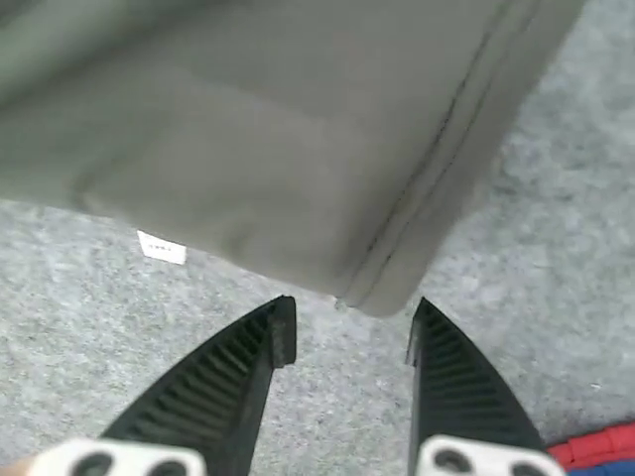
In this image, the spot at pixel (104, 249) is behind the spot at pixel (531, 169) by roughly 3 centimeters.
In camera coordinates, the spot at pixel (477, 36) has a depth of 12 centimeters.
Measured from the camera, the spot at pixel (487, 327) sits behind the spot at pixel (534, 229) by 2 centimeters.
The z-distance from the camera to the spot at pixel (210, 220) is 15 centimeters.
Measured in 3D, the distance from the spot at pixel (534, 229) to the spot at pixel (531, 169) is 2 centimeters.
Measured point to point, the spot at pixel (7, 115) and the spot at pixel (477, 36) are 13 centimeters apart.
